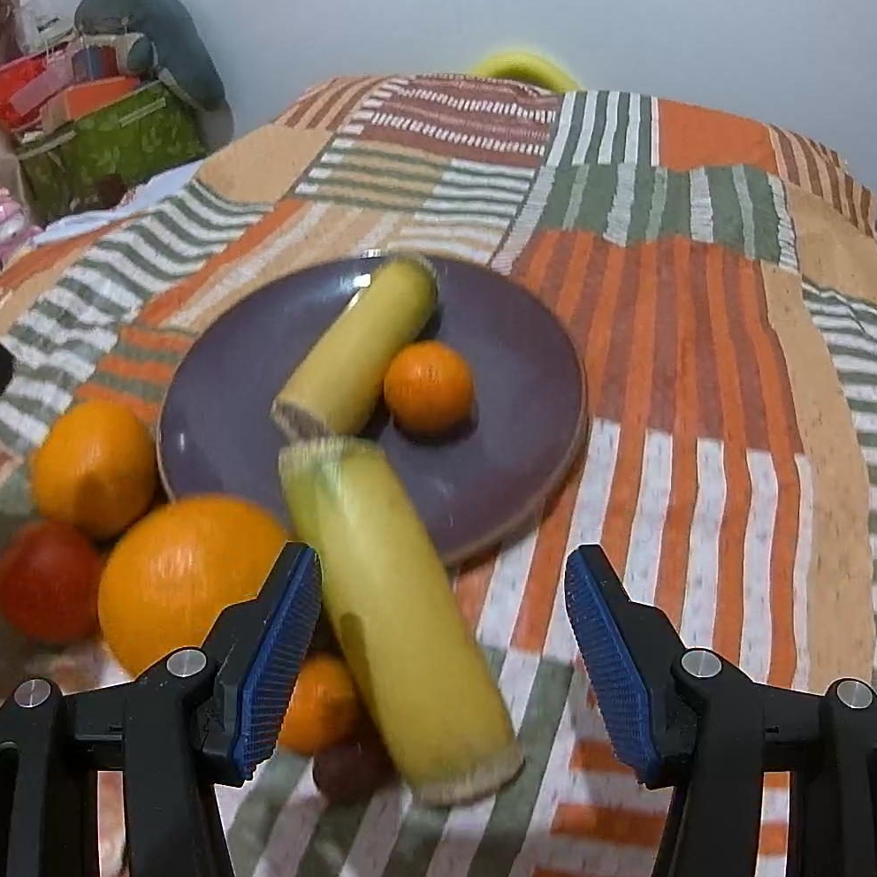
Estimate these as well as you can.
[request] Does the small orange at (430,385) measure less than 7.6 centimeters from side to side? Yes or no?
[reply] yes
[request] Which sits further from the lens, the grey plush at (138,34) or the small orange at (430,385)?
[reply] It would be the grey plush.
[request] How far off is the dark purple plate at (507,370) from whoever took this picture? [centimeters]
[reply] Approximately 24.9 centimeters.
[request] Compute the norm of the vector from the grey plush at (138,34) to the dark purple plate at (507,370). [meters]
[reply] ~1.618 meters
